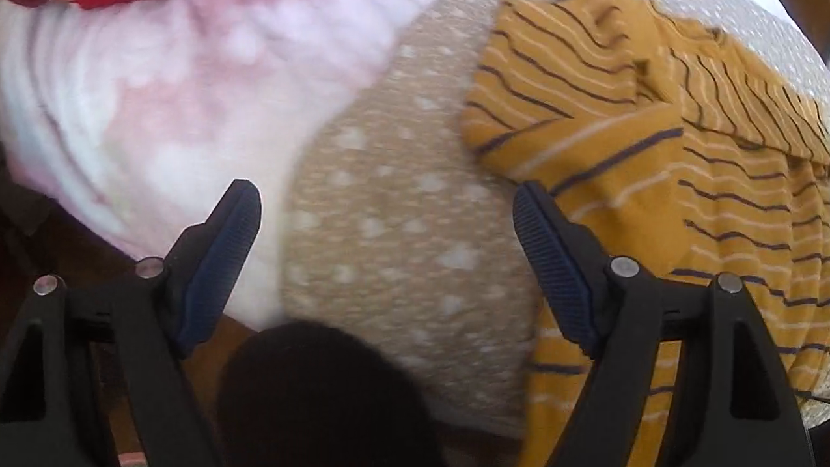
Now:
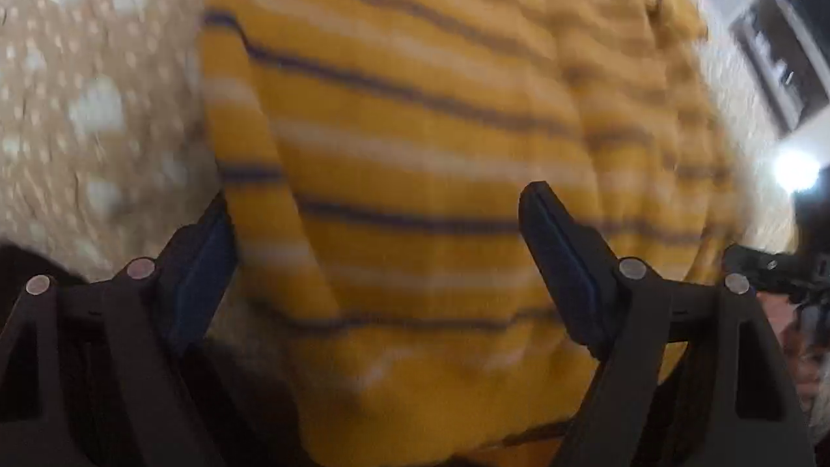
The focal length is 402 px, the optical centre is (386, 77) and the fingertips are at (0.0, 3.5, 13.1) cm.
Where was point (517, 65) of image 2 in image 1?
[687, 229]
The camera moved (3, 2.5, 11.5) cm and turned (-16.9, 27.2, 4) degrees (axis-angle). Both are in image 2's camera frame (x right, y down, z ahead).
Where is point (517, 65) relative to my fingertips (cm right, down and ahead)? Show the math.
Match in image 1: (687, 229)
Lens distortion: too large to triangulate
Depth ≈ 16.5 cm
Right of the camera ≈ 5.6 cm
Down from the camera ≈ -0.5 cm
From the fingertips = (right, down, depth) − fingertips = (5.6, -0.5, 16.5) − (0.0, 3.5, 13.1) = (5.6, -4.0, 3.4) cm
Would the fingertips close on that exact spot? no
